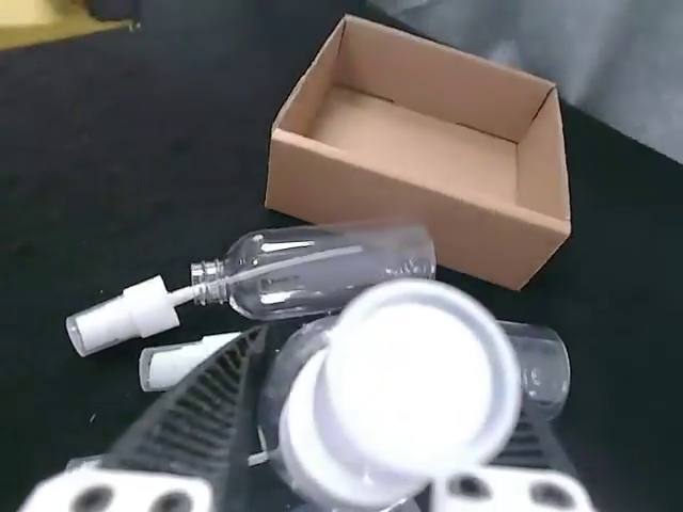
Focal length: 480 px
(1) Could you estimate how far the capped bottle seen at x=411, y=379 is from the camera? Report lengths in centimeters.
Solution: approximately 7.3 centimetres
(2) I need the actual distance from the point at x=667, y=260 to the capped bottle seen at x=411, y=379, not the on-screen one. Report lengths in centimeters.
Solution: approximately 29.7 centimetres
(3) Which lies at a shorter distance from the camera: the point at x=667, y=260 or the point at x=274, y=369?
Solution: the point at x=274, y=369
